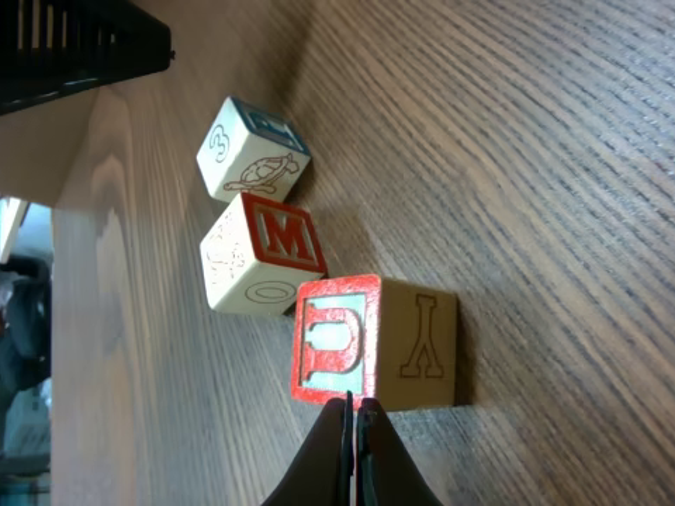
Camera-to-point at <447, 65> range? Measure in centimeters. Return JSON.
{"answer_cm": 13.6}
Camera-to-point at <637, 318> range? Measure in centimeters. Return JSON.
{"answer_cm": 8.7}
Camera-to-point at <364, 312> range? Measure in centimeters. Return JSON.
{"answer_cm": 10.2}
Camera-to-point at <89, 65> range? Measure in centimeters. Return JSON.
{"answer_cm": 17.2}
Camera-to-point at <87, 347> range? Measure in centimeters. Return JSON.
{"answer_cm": 36.3}
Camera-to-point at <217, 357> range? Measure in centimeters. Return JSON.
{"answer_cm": 20.7}
